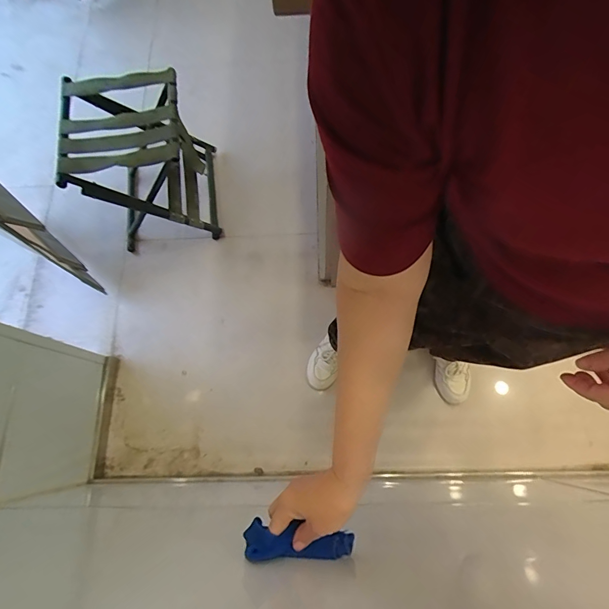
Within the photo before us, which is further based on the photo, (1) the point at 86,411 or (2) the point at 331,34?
(1) the point at 86,411

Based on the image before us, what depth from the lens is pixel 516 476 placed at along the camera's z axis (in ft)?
3.326

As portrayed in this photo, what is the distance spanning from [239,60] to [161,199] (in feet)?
2.594

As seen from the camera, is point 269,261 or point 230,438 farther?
point 269,261

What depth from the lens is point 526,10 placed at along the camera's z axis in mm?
155

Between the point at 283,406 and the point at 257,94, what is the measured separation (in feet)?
4.062

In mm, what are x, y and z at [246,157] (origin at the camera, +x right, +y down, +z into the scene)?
(-217, -553, 1447)

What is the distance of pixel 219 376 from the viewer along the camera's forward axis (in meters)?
1.139

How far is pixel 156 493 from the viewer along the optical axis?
3.320ft

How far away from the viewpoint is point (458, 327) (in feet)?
1.858

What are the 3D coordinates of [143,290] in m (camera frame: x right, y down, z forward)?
(-0.493, -0.044, 1.177)

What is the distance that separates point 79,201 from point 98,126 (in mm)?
208

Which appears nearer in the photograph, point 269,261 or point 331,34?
point 331,34

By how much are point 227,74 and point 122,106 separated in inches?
18.68

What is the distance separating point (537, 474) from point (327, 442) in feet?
1.813

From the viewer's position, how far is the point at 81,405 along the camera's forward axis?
100.9 centimetres

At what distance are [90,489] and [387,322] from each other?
1.009 meters

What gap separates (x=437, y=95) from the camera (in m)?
0.184

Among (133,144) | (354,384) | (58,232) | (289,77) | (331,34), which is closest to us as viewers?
(331,34)

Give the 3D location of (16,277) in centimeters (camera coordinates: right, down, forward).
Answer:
(-86.8, -8.0, 116.1)

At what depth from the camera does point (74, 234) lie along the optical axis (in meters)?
1.153

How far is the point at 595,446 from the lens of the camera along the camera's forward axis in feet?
3.375

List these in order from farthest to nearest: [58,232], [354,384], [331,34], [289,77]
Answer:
[289,77] > [58,232] > [354,384] > [331,34]
